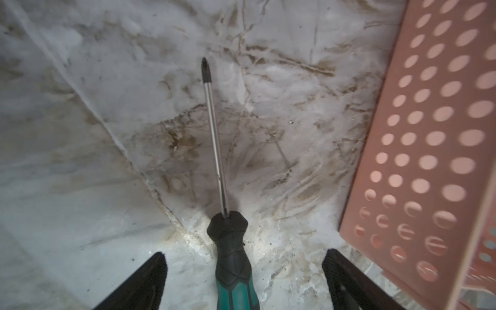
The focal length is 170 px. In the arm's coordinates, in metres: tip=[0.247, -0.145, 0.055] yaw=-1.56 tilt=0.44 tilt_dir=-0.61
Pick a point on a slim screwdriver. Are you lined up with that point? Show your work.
Slim screwdriver: pixel (232, 249)
Where the gripper would land: (235, 236)
Offset right in the picture ≈ -0.002 m
Offset up in the picture ≈ -0.008 m
Picture right, in the arm's axes = (cos(yaw), sin(yaw)) = (cos(-1.56), sin(-1.56)) = (0.011, -1.000)
Picture up, in the arm's axes = (-sin(yaw), cos(yaw)) = (1.000, 0.011)
Move = offset right · picture right + offset up · picture up = -0.002 · (0.011, -1.000) + (-0.008) · (1.000, 0.011) = (-0.008, 0.002) m
New position = tip + move = (0.247, -0.145) + (-0.008, 0.002) = (0.239, -0.143) m
Distance to move = √((-0.008)² + 0.002²) = 0.008 m
Lined up (within 0.02 m)? 0.008 < 0.02, so yes
